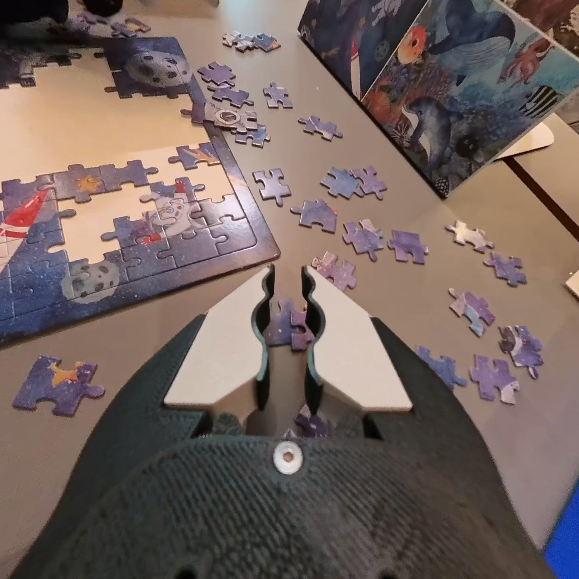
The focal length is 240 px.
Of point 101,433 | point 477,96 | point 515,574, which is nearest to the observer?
point 515,574

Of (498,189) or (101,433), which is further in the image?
(498,189)

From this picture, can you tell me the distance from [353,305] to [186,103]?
0.27m

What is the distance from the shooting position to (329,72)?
30.4 cm

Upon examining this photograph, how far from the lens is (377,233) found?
21.8 cm

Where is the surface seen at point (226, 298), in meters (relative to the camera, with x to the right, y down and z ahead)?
(-0.027, 0.004, 0.103)

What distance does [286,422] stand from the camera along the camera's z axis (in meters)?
0.15

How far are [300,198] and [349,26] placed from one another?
0.753 feet

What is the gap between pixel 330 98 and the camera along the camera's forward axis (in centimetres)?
28.5

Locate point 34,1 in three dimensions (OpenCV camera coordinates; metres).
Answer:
(-0.224, -0.252, 0.213)

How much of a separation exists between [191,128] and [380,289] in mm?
228

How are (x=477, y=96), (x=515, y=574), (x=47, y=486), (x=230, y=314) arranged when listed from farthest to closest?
(x=477, y=96)
(x=47, y=486)
(x=230, y=314)
(x=515, y=574)

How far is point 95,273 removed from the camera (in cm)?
16.3

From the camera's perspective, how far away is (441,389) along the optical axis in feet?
0.22

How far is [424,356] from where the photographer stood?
0.18 metres

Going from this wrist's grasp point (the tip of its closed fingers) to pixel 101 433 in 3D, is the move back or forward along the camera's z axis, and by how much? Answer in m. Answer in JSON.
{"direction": "back", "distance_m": 0.095}

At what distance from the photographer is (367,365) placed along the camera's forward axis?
0.07 meters

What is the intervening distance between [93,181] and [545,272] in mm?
406

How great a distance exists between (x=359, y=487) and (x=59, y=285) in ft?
0.66

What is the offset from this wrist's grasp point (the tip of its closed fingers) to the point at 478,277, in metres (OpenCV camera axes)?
(0.170, 0.003, 0.065)

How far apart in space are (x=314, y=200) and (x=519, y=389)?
0.22 meters

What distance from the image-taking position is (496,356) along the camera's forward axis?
191 mm

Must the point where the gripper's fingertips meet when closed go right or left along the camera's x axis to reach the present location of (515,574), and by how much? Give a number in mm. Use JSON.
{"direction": "right", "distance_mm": 34}

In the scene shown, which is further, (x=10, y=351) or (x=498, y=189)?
(x=498, y=189)

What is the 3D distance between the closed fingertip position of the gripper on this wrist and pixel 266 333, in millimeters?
50

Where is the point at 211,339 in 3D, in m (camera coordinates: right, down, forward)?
(-0.027, 0.017, 0.083)
